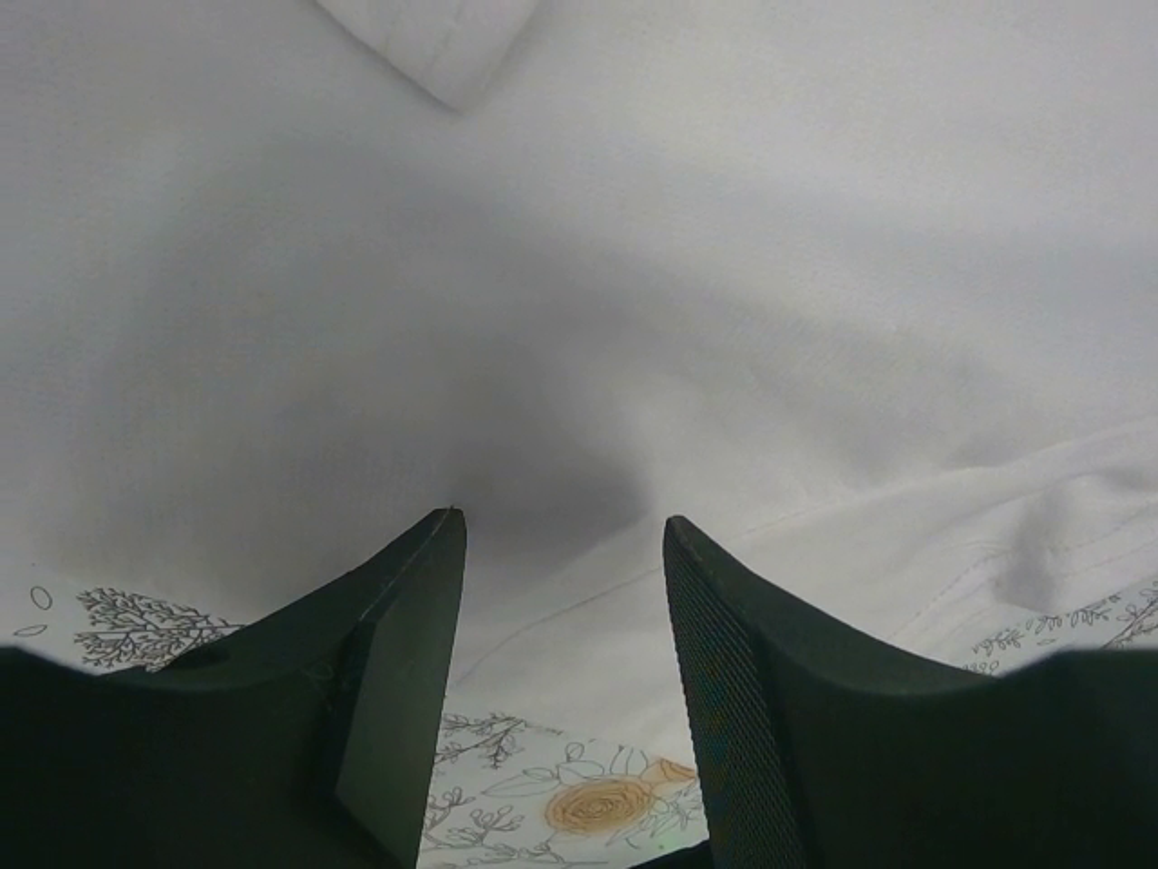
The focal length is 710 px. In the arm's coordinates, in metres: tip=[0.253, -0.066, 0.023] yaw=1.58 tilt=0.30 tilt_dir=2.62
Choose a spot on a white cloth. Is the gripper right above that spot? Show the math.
White cloth: pixel (793, 276)
Spot straight below the gripper: (550, 491)
Error right in the picture ≈ 0.047 m
Error up in the picture ≈ 0.049 m
Picture right, in the arm's axes = (cos(yaw), sin(yaw)) = (cos(1.58), sin(1.58)) = (-0.009, 1.000)
Picture up, in the arm's axes = (-sin(yaw), cos(yaw)) = (-1.000, -0.009)
Move = error right × picture right + error up × picture up = 0.047 × (-0.009, 1.000) + 0.049 × (-1.000, -0.009) = (-0.049, 0.047) m
New position = tip + move = (0.253, -0.066) + (-0.049, 0.047) = (0.204, -0.019) m
Length of the move = √((-0.049)² + 0.047²) = 0.068 m
Lined up (within 0.02 m)? 0.068 ≥ 0.02, so no
